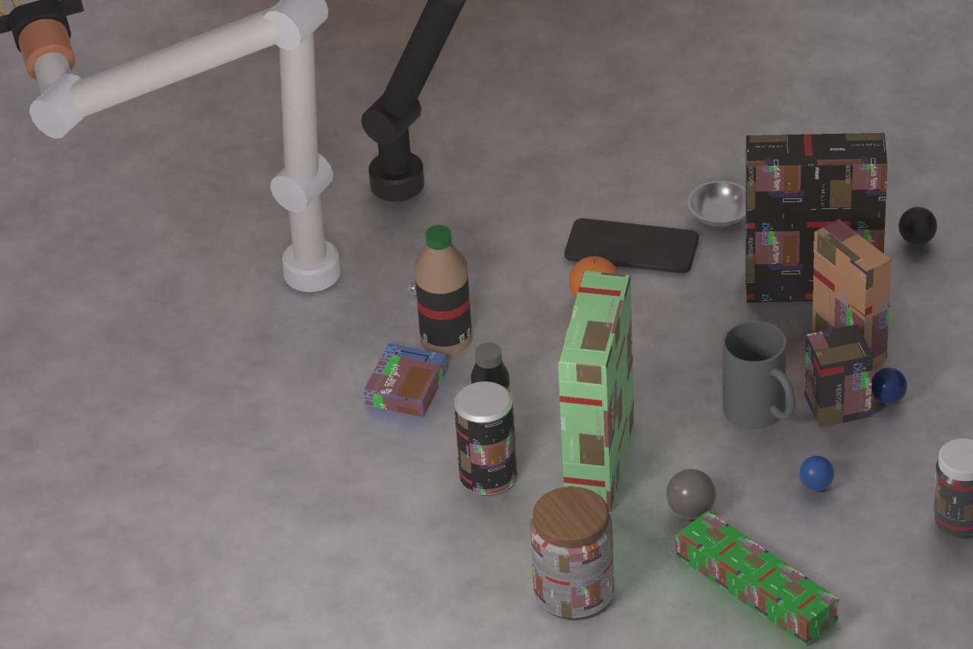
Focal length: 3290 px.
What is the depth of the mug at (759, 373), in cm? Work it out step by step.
Physical span ≈ 12.4 cm
Opposite edges: (759, 321), (759, 428)
Apparent span = 428 - 321 = 107 px
Depth = focal length * physical span / apparent span = 3290 * 12.4 / 107 = 381.3 cm
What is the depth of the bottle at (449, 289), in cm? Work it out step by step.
Physical span ≈ 6.1 cm
Opposite edges: (417, 292), (468, 288)
Apparent span = sqrt((468 - 417)^2 + (292 - 288)^2) = 51 px
Depth = focal length * physical span / apparent span = 3290 * 6.1 / 51 = 393.5 cm
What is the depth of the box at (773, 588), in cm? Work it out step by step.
Physical span ≈ 19.9 cm
Opposite edges: (684, 528), (829, 626)
Apparent span = sqrt((829 - 684)^2 + (626 - 528)^2) = 175 px
Depth = focal length * physical span / apparent span = 3290 * 19.9 / 175 = 374.1 cm
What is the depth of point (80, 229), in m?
4.12
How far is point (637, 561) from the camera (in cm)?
364.8
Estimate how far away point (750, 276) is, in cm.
393.2
